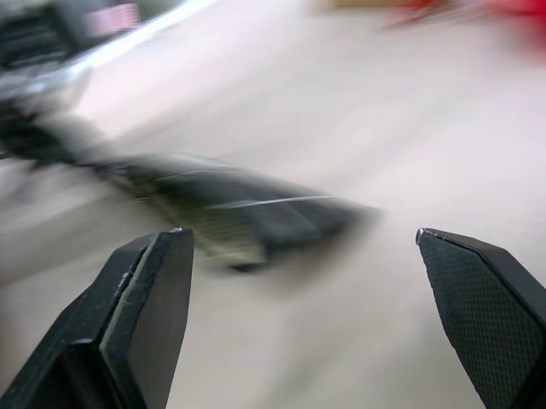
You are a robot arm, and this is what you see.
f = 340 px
Range to the point at 464,280?
[a] 3 cm [b] 12 cm [c] 8 cm [d] 5 cm
=> [c]
Range to the point at 455,251?
[a] 8 cm [b] 13 cm
=> [a]
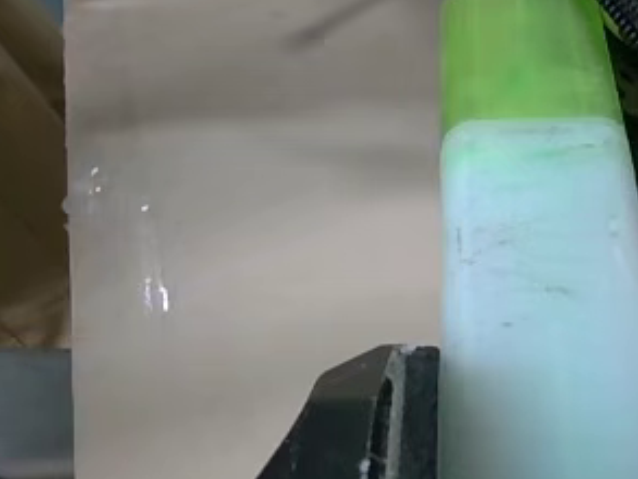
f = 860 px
Range to the point at 136,401?
[a] 24 cm [b] 53 cm
=> [a]
Range to the point at 565,142?
[a] 10 cm [b] 20 cm [c] 3 cm [d] 5 cm
=> [a]
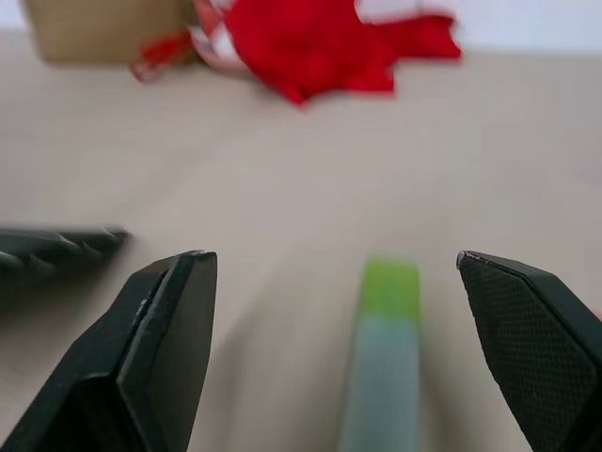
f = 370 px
Range to the point at 378,61?
[a] 45 cm [b] 67 cm [c] 100 cm [d] 30 cm
=> [a]
Range to the point at 516,402?
[a] 16 cm [b] 36 cm [c] 8 cm [d] 3 cm
=> [c]
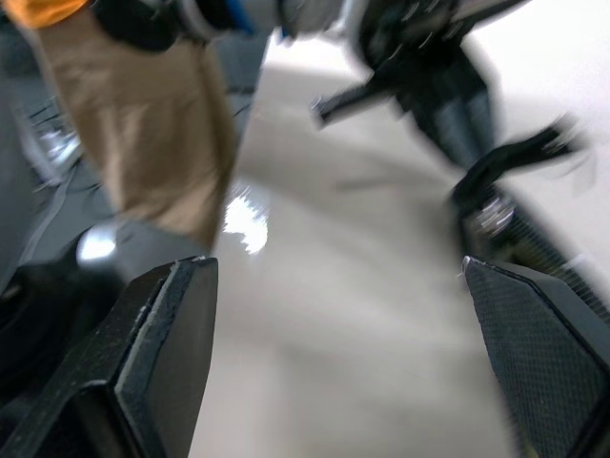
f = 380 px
Range to the point at 105,172?
[a] 79 cm [b] 285 cm [c] 150 cm
=> [a]
Range to the point at 157,15?
[a] 62 cm [b] 17 cm [c] 41 cm [d] 26 cm
=> [d]
